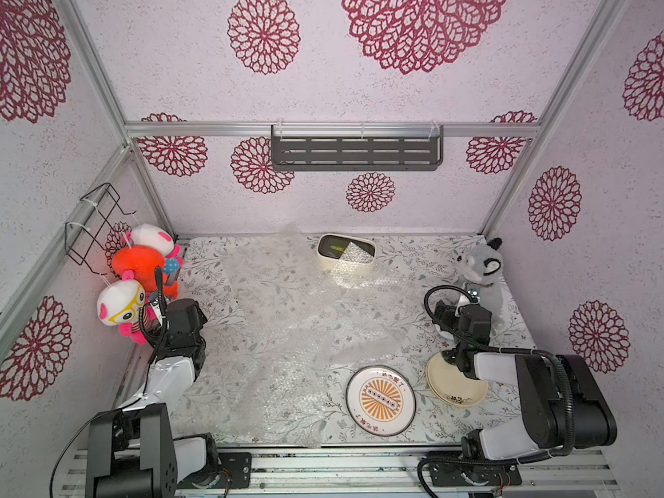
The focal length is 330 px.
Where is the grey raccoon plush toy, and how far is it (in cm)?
(479, 269), 89.5 cm
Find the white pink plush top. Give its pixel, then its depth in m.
(147, 234), 0.959 m
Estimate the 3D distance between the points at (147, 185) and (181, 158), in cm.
15.3
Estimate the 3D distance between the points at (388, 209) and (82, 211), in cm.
92.9
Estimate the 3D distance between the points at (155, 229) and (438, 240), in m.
0.97
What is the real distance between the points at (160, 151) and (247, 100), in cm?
33.2
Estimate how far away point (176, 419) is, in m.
0.83
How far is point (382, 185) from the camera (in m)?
1.13
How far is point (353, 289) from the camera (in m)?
1.09
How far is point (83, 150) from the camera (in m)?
0.81
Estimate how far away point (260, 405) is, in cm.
84.2
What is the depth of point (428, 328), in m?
1.00
